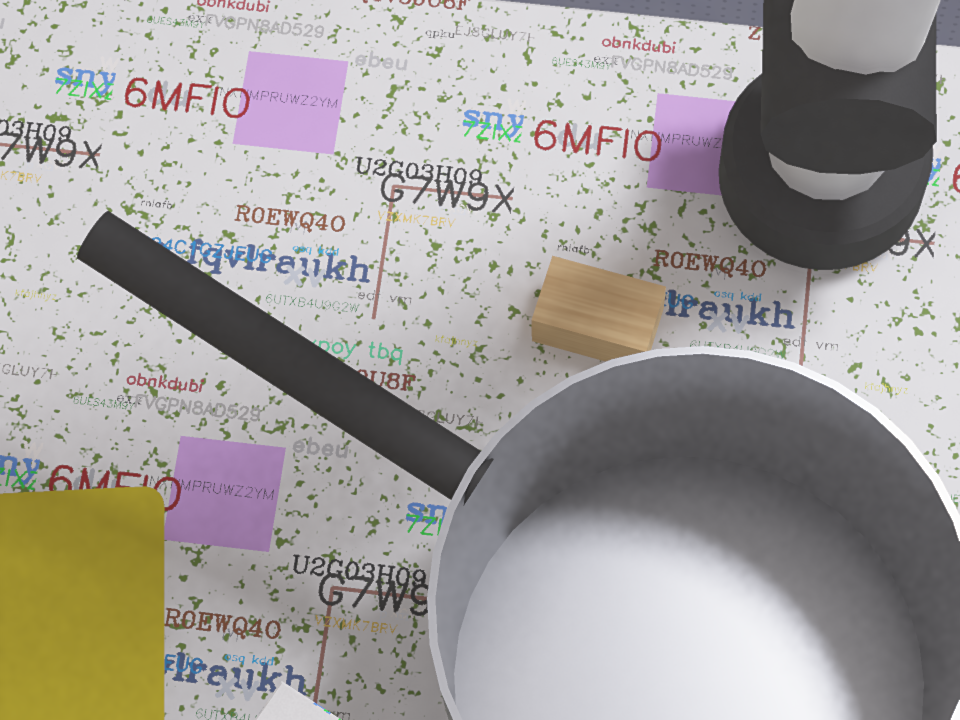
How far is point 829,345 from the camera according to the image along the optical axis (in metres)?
1.112

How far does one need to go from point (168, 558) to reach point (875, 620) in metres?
0.289

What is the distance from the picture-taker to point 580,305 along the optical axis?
1.096 m

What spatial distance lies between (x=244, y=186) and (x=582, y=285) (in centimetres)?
15.8

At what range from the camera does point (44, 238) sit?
3.737 ft

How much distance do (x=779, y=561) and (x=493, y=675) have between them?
0.126m

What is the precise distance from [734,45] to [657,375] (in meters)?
0.218

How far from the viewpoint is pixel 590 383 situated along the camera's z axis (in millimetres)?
994

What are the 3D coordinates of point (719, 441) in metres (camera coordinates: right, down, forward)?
(0.097, 0.033, 1.072)

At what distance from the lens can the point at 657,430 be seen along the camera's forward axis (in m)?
1.062

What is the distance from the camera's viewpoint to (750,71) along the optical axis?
1.159 m

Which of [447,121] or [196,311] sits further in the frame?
[447,121]

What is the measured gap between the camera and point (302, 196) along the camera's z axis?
3.750 ft

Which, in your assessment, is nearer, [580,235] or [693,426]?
[693,426]

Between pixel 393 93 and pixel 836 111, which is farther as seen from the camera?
pixel 393 93

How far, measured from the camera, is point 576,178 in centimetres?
114.3

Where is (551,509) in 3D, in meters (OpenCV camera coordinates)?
(0.029, 0.061, 1.085)
